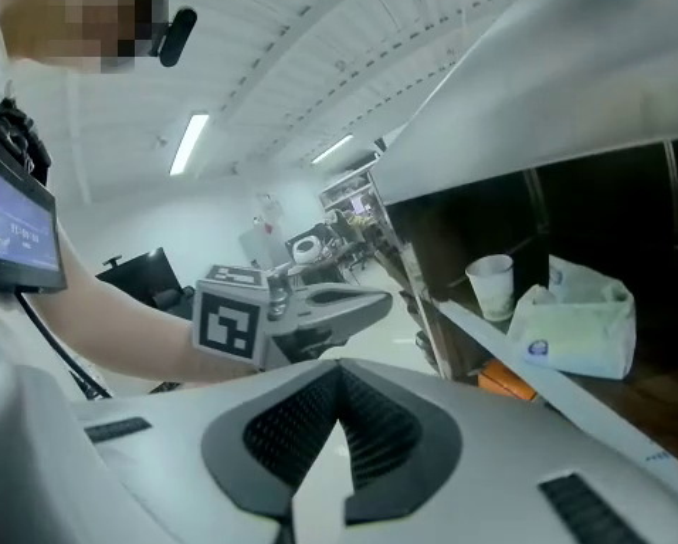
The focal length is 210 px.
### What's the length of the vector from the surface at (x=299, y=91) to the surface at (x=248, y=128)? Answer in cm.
Roughly 97.3 cm

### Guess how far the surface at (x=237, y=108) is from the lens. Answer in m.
Roughly 1.973 m

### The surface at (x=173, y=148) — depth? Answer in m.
Roughly 2.232 m

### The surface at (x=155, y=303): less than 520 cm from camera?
Yep

